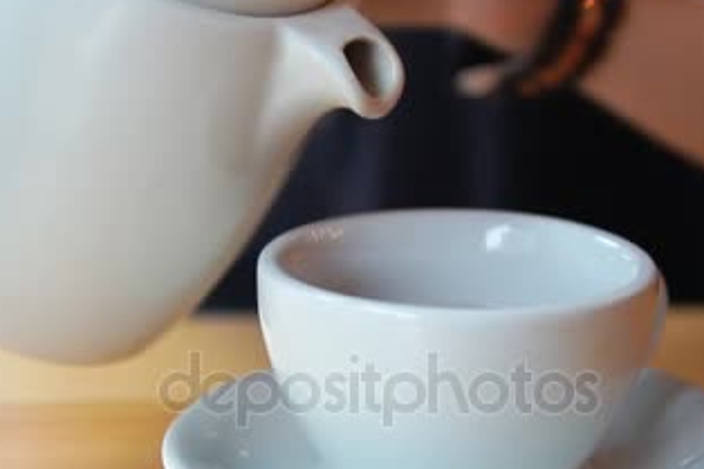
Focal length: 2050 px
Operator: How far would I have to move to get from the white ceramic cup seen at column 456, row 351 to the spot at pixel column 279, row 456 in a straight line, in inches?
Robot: 3.8 in
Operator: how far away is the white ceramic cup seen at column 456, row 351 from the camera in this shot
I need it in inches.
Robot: 18.9 in
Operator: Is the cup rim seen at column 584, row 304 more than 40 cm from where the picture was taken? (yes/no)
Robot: yes
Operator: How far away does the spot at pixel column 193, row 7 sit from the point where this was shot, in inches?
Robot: 19.0 in
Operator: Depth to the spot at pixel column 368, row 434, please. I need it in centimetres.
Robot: 50.5 cm
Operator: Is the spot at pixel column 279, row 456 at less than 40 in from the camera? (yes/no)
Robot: yes
